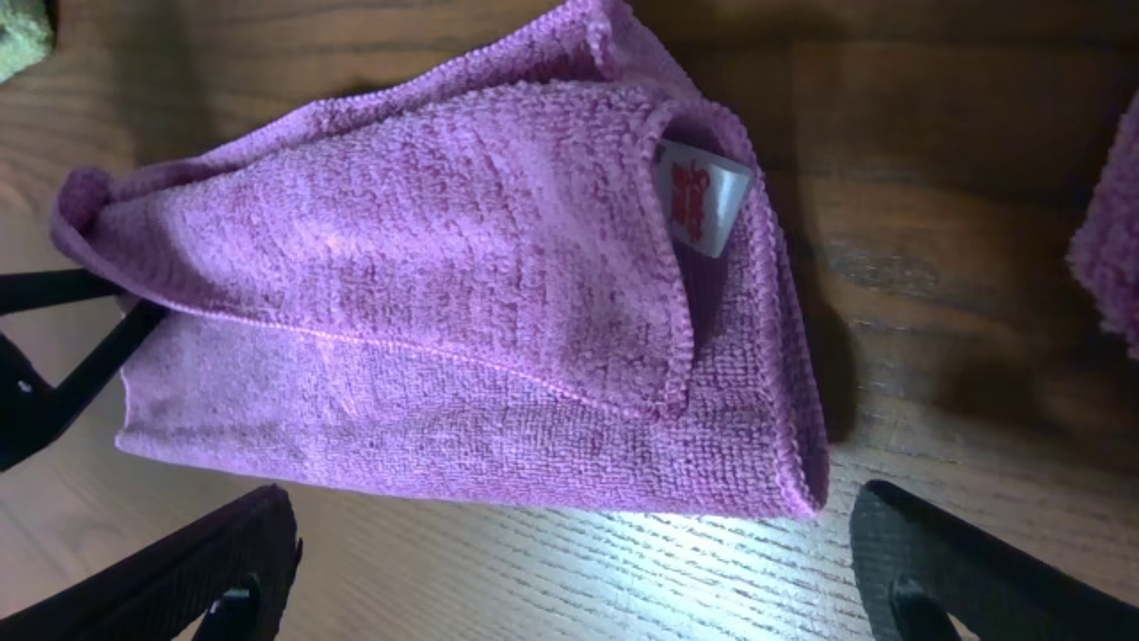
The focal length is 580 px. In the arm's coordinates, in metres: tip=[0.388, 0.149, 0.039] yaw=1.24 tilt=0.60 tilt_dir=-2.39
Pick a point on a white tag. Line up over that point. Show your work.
White tag: pixel (705, 180)
Where the gripper would land: (641, 464)
Error right in the picture ~ 0.012 m
Error up in the picture ~ 0.057 m
Picture right, in the arm's axes = (cos(yaw), sin(yaw)) = (cos(1.24), sin(1.24)) = (0.325, 0.946)
Picture up, in the arm's axes = (-sin(yaw), cos(yaw)) = (-0.946, 0.325)
Move = error right * picture right + error up * picture up = 0.012 * (0.325, 0.946) + 0.057 * (-0.946, 0.325) = (-0.050, 0.030) m
Goal = tip + move = (0.388, 0.149) + (-0.050, 0.030) = (0.338, 0.179) m
Length of the move = sqrt((-0.050)**2 + 0.030**2) = 0.058 m
Lined up before the move (within 0.02 m)? 0.058 >= 0.02, so no
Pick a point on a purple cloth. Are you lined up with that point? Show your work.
Purple cloth: pixel (449, 337)
Where the gripper would land: (641, 464)
Error right in the picture ~ -0.055 m
Error up in the picture ~ 0.020 m
Picture right, in the arm's axes = (cos(yaw), sin(yaw)) = (cos(1.24), sin(1.24)) = (0.325, 0.946)
Picture up, in the arm's axes = (-sin(yaw), cos(yaw)) = (-0.946, 0.325)
Move = error right * picture right + error up * picture up = -0.055 * (0.325, 0.946) + 0.020 * (-0.946, 0.325) = (-0.037, -0.046) m
Goal = tip + move = (0.388, 0.149) + (-0.037, -0.046) = (0.351, 0.103) m
Length of the move = sqrt((-0.037)**2 + (-0.046)**2) = 0.059 m
Lined up (within 0.02 m)? 0.059 >= 0.02, so no
